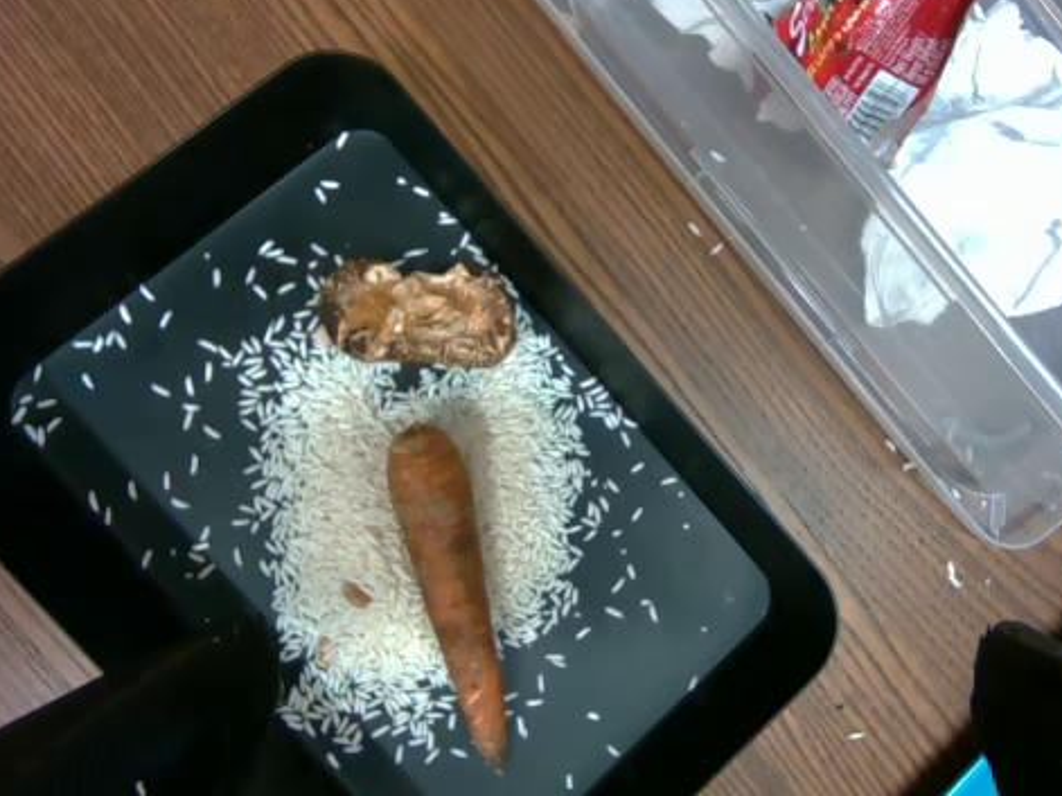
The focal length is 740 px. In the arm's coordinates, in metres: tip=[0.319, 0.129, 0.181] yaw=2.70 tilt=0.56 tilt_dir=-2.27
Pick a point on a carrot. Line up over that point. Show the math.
Carrot: at (429, 479)
Going straight down, the gripper lands at: (546, 523)
Error right in the image ~ -0.040 m
Error up in the image ~ 0.017 m
Image right, in the arm's axes = (cos(yaw), sin(yaw)) = (cos(2.70), sin(2.70)) = (-0.904, 0.427)
Image up, in the arm's axes = (-sin(yaw), cos(yaw)) = (-0.427, -0.904)
Move = error right * image right + error up * image up = -0.040 * (-0.904, 0.427) + 0.017 * (-0.427, -0.904) = (0.029, -0.032) m
Target = tip + move = (0.319, 0.129) + (0.029, -0.032) = (0.348, 0.097) m
Distance to move = sqrt(0.029**2 + (-0.032)**2) = 0.043 m
Lined up already (within 0.02 m)? 0.043 >= 0.02, so no
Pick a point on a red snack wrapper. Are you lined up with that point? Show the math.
Red snack wrapper: at (869, 32)
Going straight down, the gripper lands at: (546, 523)
Error right in the image ~ 0.118 m
Error up in the image ~ 0.190 m
Image right, in the arm's axes = (cos(yaw), sin(yaw)) = (cos(2.70), sin(2.70)) = (-0.904, 0.427)
Image up, in the arm's axes = (-sin(yaw), cos(yaw)) = (-0.427, -0.904)
Move = error right * image right + error up * image up = 0.118 * (-0.904, 0.427) + 0.190 * (-0.427, -0.904) = (-0.188, -0.121) m
Target = tip + move = (0.319, 0.129) + (-0.188, -0.121) = (0.131, 0.008) m
Distance to move = sqrt((-0.188)**2 + (-0.121)**2) = 0.224 m
Lined up (within 0.02 m)? 0.224 >= 0.02, so no
